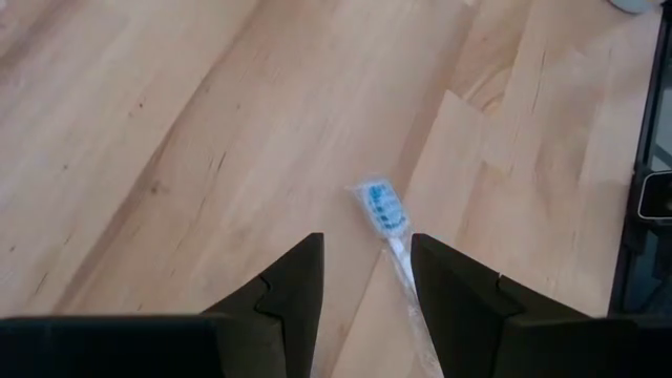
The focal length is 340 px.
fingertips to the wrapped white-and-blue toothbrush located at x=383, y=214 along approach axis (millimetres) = 83
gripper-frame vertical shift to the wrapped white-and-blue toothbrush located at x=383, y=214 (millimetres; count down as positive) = +24
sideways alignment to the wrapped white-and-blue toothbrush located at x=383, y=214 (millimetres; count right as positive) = +15
